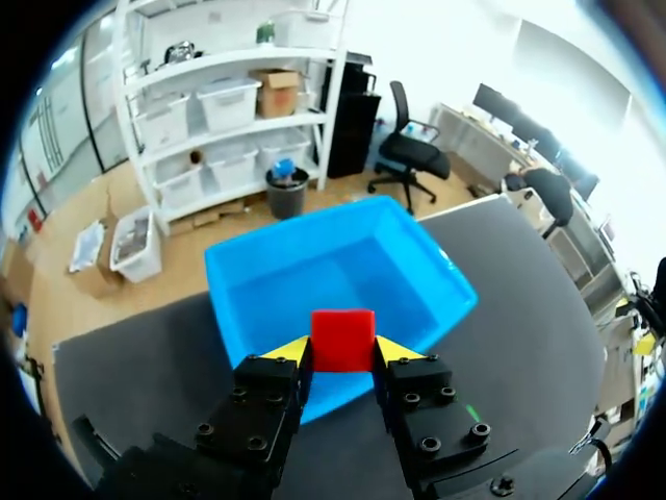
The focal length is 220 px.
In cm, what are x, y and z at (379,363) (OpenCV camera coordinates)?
(1.7, 5.1, 9.5)

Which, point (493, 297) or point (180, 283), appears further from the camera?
point (180, 283)

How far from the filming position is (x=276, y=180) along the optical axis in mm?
1156

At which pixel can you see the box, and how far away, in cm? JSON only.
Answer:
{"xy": [312, 265], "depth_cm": 27.0}

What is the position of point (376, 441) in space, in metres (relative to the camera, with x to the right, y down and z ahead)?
(0.033, 0.185, 0.158)

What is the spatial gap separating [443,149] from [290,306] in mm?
2985

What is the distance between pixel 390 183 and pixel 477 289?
153.9 cm

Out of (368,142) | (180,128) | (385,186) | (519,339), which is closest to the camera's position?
(519,339)

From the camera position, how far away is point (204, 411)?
0.14 metres

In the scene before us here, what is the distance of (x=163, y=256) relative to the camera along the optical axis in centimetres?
99.1

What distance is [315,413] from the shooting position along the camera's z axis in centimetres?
11.8

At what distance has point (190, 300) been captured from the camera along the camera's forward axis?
8.42 inches

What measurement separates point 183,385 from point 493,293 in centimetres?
44.6

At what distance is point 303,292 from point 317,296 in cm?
1.7

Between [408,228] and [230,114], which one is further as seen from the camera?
[230,114]

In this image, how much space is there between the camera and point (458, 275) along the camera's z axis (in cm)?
21.1

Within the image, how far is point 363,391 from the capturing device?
13.3cm

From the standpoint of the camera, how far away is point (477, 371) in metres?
0.21
